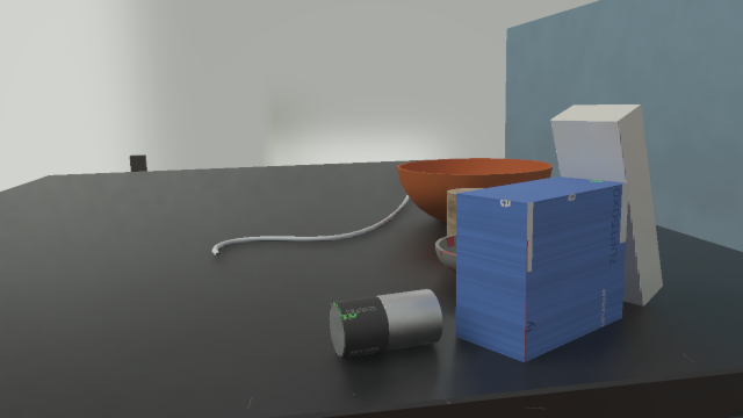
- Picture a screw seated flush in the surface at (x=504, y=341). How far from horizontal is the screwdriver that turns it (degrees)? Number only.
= 0
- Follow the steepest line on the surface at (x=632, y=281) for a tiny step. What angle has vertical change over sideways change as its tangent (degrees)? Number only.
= 71
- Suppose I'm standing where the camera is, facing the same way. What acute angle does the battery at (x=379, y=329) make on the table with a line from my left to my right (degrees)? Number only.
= 20
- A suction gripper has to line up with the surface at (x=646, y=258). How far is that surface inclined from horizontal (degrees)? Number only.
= 90
